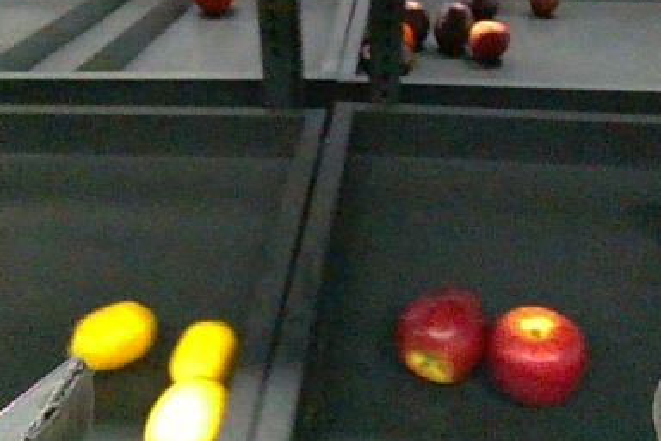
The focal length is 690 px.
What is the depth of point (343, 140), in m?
0.865
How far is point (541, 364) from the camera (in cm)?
56.8
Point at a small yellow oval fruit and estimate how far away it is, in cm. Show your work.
Position in the image: (112, 336)
Edge pixels: (73, 335), (155, 335)
Size in the image = 155 - 73 = 82 px
True size ~ 7.6 cm
Depth = focal length * true size / size in the image = 690 * 7.6 / 82 = 64.0 cm
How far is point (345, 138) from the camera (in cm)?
86.8
